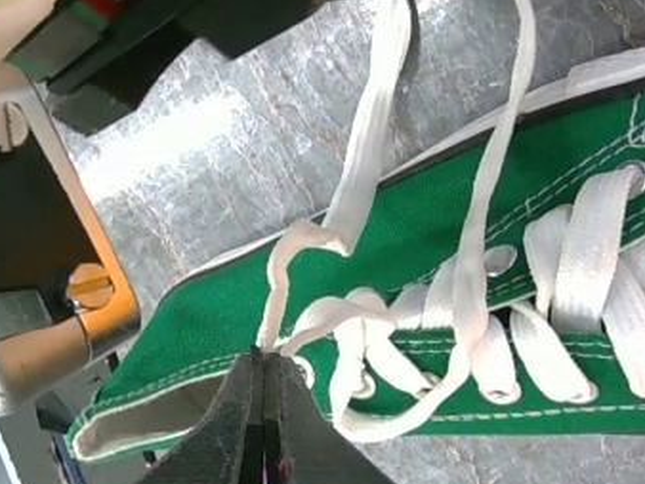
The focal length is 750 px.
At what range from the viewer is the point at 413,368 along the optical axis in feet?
0.59

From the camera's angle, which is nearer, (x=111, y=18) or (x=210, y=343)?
(x=111, y=18)

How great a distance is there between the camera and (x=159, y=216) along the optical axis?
0.992 ft

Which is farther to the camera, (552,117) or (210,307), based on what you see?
(210,307)

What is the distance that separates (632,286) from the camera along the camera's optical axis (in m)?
0.16

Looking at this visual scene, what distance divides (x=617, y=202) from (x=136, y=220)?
20.7cm

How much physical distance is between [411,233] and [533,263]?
0.151ft

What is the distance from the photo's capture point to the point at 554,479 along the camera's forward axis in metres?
0.23

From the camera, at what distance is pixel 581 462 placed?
22.8cm

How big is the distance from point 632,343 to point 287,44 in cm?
14.8

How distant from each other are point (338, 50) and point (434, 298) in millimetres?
102

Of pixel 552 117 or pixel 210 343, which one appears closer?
pixel 552 117

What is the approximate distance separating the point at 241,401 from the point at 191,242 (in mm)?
185

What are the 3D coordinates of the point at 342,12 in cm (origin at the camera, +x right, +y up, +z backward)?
(0.6, 7.1, -23.6)

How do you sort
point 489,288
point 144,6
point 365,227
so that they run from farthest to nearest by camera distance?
point 365,227, point 489,288, point 144,6

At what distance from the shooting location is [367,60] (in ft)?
0.77

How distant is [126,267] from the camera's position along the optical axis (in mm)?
319

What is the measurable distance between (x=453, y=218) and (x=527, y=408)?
0.169ft

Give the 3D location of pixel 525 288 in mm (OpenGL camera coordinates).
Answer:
(45, -11, -168)

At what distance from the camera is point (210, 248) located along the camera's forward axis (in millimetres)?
290

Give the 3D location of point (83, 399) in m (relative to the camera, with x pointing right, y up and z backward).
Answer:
(-0.118, -0.078, -0.359)

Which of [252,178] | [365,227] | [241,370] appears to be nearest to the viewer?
[241,370]

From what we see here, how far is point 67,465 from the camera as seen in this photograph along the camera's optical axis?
378 millimetres
